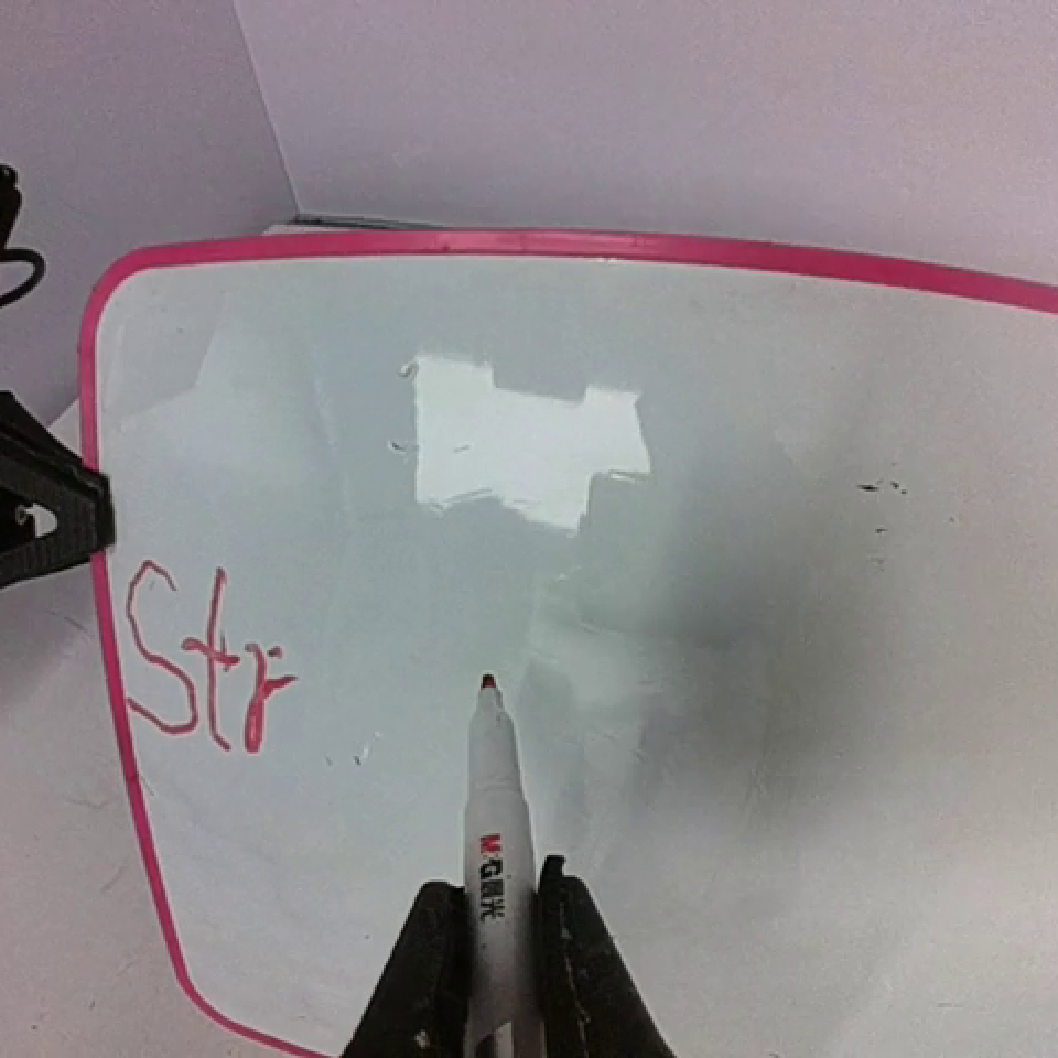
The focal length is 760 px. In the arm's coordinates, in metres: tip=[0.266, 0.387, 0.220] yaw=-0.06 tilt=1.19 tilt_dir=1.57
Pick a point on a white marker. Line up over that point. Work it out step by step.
White marker: at (505, 1030)
Going straight down, the gripper lands at: (515, 906)
Offset right in the picture ≈ 0.001 m
Offset up in the picture ≈ -0.019 m
Picture right, in the arm's axes = (cos(yaw), sin(yaw)) = (cos(-0.06), sin(-0.06)) = (0.998, -0.060)
Picture up, in the arm's axes = (-sin(yaw), cos(yaw)) = (0.060, 0.998)
Move = offset right × picture right + offset up × picture up = 0.001 × (0.998, -0.060) + (-0.019) × (0.060, 0.998) = (0.000, -0.019) m
New position = tip + move = (0.266, 0.387) + (0.000, -0.019) = (0.266, 0.368) m
Length of the move = √(0.000² + (-0.019)²) = 0.019 m
Lined up before the move (within 0.02 m)? 0.019 < 0.02, so yes
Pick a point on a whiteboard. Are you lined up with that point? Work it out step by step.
Whiteboard: at (818, 545)
Going straight down, the gripper lands at: (515, 906)
Offset right in the picture ≈ 0.064 m
Offset up in the picture ≈ 0.074 m
Picture right, in the arm's axes = (cos(yaw), sin(yaw)) = (cos(-0.06), sin(-0.06)) = (0.998, -0.060)
Picture up, in the arm's axes = (-sin(yaw), cos(yaw)) = (0.060, 0.998)
Move = offset right × picture right + offset up × picture up = 0.064 × (0.998, -0.060) + 0.074 × (0.060, 0.998) = (0.068, 0.070) m
New position = tip + move = (0.266, 0.387) + (0.068, 0.070) = (0.334, 0.457) m
Length of the move = √(0.068² + 0.070²) = 0.098 m
Lined up (within 0.02 m)? 0.098 ≥ 0.02, so no
